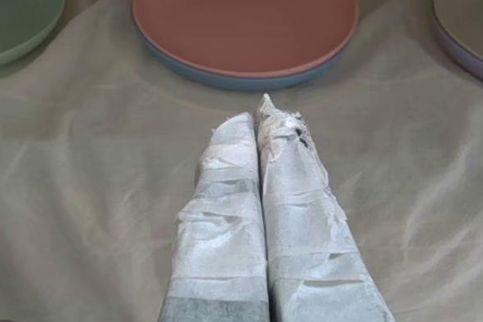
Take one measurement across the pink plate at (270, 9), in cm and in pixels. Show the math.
True span ≈ 19.2 cm
Endpoints: (133, 9), (357, 9)
Span in pixels = 357 − 133 = 224 px
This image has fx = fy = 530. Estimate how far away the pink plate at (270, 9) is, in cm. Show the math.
Depth = focal length × true span / span in pixels = 530 × 19.2 / 224 = 45.4 cm
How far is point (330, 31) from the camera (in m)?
0.448
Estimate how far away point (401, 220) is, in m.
0.420
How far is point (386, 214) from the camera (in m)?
0.417
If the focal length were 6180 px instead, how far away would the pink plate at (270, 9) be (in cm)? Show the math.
Depth = focal length × true span / span in pixels = 6180 × 19.2 / 224 = 529.7 cm
